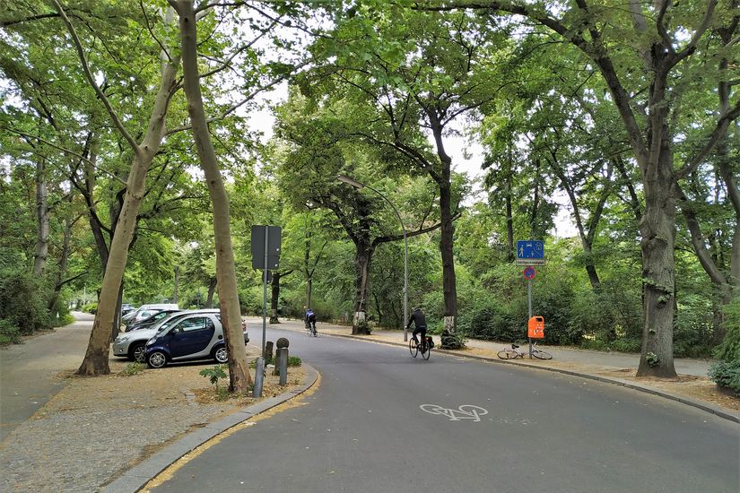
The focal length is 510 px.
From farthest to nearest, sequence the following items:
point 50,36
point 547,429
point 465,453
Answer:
1. point 50,36
2. point 547,429
3. point 465,453

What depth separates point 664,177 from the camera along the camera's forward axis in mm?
11508

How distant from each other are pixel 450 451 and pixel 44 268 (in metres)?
27.0

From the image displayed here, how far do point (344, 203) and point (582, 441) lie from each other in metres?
23.1

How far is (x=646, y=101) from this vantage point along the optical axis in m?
16.7

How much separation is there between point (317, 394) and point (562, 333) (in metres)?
14.2

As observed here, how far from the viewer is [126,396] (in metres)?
8.91

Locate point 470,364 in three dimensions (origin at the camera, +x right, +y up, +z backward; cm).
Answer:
(296, -348, -1489)

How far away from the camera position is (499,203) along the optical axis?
2722cm

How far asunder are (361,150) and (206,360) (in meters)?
10.5

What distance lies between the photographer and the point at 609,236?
21.8m

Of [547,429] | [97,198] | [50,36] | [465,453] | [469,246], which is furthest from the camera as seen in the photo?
[469,246]

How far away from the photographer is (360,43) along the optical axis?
25.6 feet

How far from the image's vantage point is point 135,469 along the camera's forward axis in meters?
4.83

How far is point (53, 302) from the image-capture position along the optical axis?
30422 mm

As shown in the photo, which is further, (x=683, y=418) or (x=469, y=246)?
(x=469, y=246)

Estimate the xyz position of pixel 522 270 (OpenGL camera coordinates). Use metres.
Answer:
(7.17, -1.12, -23.75)

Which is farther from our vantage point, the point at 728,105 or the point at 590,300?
the point at 590,300

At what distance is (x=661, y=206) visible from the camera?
11.3 m

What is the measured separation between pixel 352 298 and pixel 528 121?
65.8 ft

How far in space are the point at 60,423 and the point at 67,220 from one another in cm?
2578

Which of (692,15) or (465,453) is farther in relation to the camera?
(692,15)

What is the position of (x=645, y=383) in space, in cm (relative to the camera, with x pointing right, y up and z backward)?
(575, -286, -1055)
